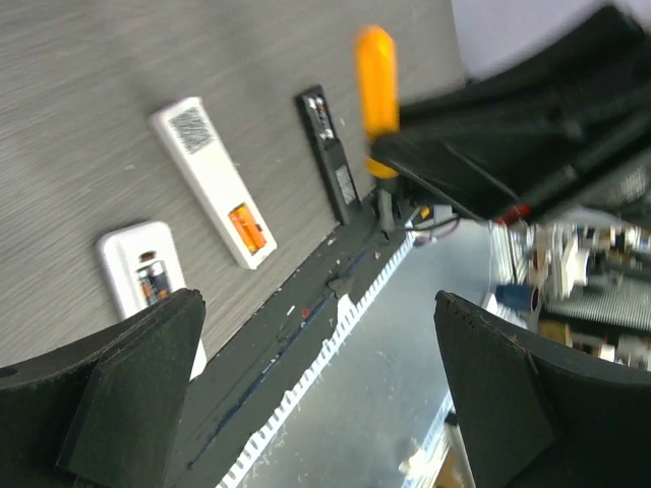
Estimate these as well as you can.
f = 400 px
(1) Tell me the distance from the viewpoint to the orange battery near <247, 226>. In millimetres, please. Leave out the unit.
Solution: 348
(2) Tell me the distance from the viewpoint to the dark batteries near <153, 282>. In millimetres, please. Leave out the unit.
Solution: 288
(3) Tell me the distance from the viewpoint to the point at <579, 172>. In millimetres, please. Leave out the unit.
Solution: 189
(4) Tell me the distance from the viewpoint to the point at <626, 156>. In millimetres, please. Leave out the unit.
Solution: 178
